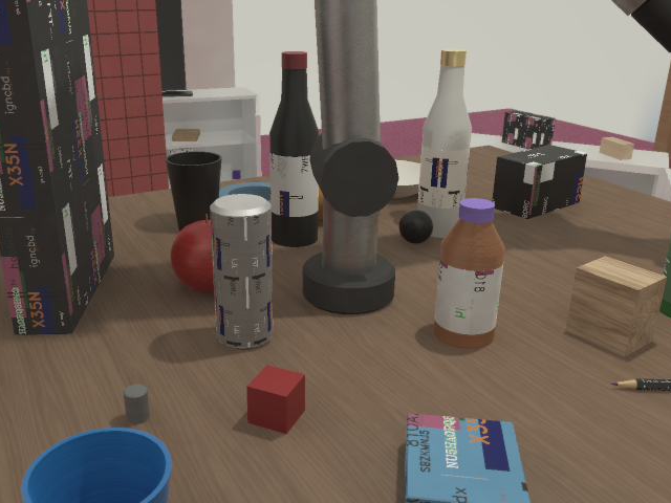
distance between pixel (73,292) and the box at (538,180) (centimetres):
62.6
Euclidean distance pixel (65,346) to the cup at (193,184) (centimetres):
29.8
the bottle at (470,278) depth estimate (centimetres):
61.2
